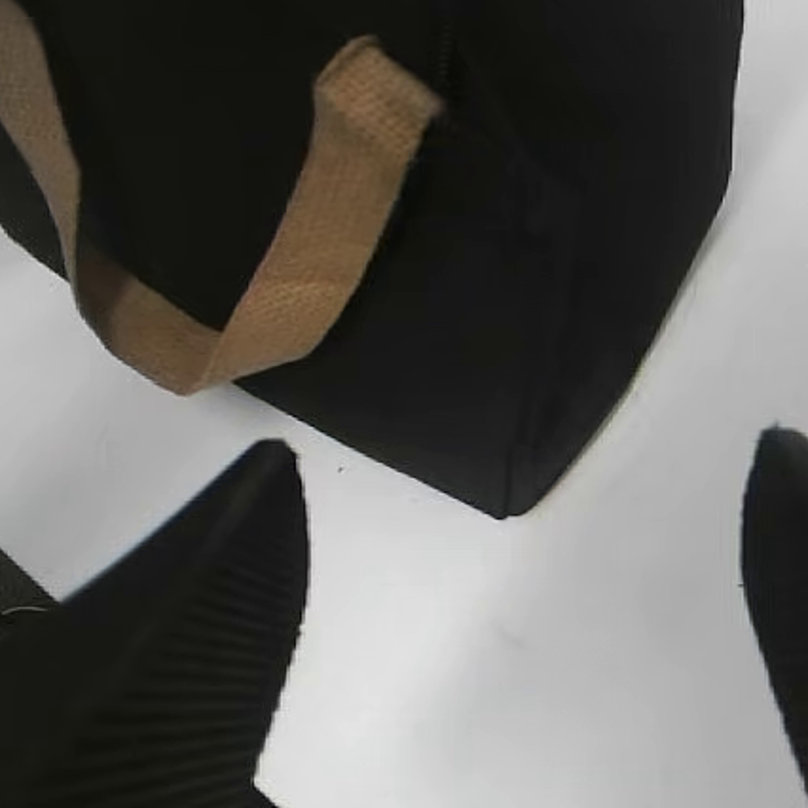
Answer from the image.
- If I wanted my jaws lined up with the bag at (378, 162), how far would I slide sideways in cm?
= 2.9 left
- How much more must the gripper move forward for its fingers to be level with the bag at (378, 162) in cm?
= 8.9
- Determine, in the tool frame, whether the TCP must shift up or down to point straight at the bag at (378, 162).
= up
